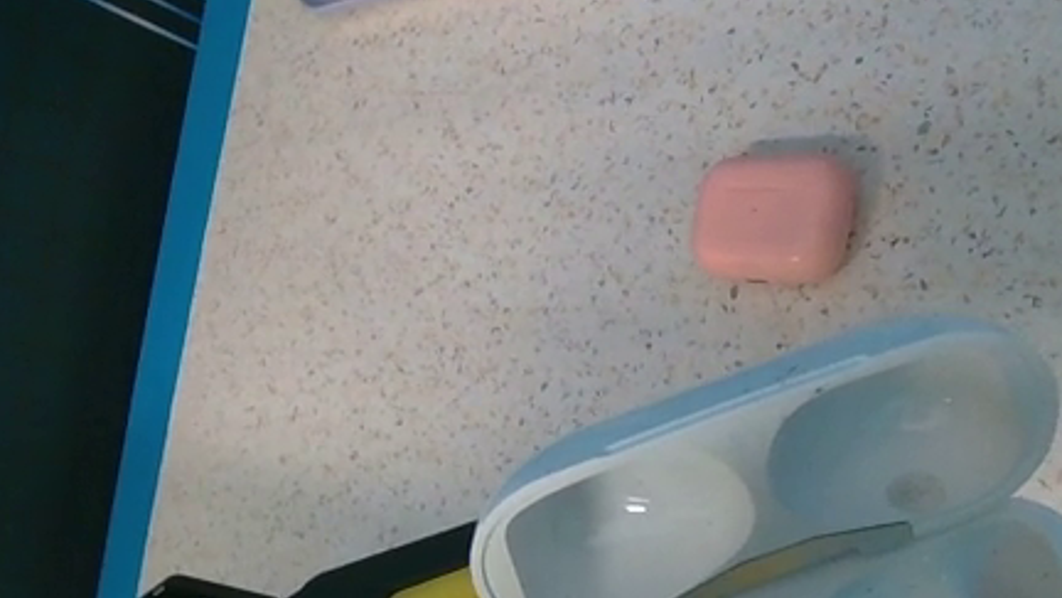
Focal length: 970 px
**Is the closed pink case located at (775, 220)'s width under 120 millimetres? (Y/N)**
Y

**Identify whichever of the white charging case located at (817, 550) and the closed pink case located at (775, 220) lies farther from the camera.**
The closed pink case

**The closed pink case located at (775, 220) to the white charging case located at (817, 550), how far?**
246 millimetres

